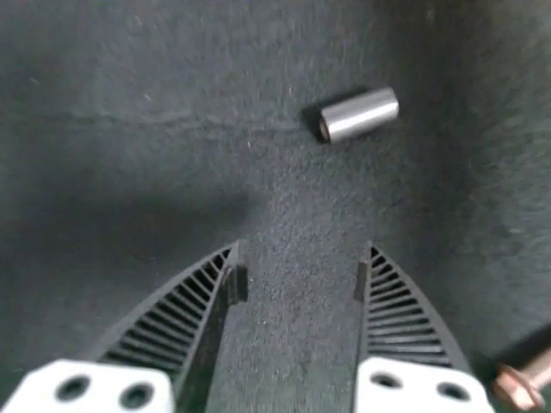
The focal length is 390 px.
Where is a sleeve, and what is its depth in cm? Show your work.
Pixel: (360, 114)
Opposite edges: (319, 128), (397, 100)
Span in the image = sqrt((397 - 319)^2 + (128 - 100)^2) = 83 px
Actual span: about 3.8 cm
Distance from the camera = focal length * actual span / span in the image = 390 * 3.8 / 83 = 17.9 cm
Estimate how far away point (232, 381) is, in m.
0.17
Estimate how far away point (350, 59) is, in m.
0.20
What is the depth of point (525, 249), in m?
0.18
